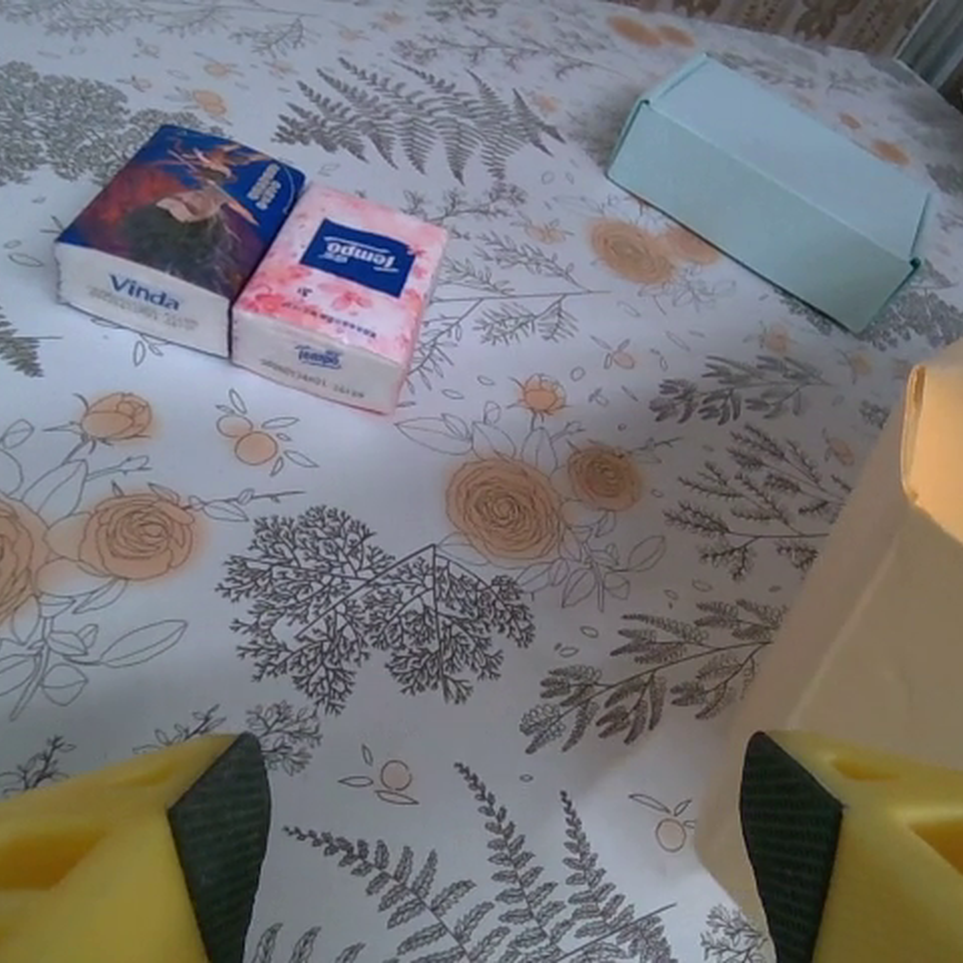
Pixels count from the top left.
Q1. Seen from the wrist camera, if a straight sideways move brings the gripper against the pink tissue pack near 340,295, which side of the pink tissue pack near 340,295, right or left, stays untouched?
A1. left

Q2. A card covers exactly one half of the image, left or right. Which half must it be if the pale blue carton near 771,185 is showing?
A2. left

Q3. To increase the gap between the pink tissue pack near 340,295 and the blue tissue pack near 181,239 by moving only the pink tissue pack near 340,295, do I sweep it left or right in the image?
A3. right

